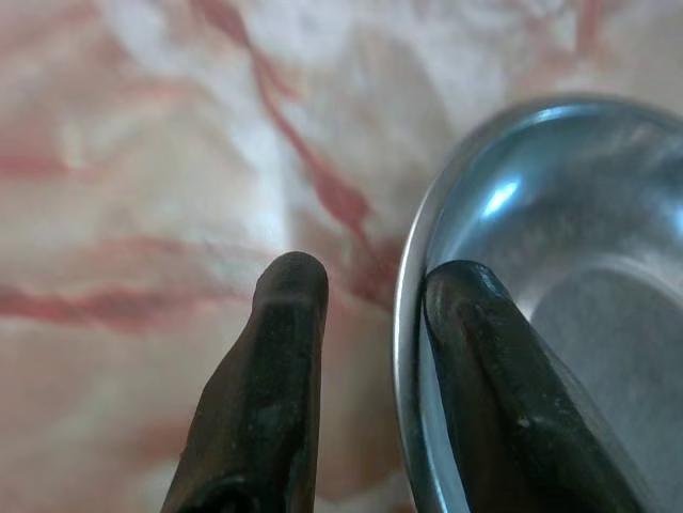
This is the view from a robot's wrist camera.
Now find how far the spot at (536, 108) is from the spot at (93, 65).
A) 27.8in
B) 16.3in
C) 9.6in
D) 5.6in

D

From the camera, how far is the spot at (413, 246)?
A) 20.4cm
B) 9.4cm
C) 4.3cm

B

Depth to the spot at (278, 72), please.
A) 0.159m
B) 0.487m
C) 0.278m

A

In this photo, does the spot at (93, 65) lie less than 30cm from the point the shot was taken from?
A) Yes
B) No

A

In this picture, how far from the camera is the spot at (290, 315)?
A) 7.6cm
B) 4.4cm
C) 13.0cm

A

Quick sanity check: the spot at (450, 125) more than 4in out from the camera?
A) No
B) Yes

B

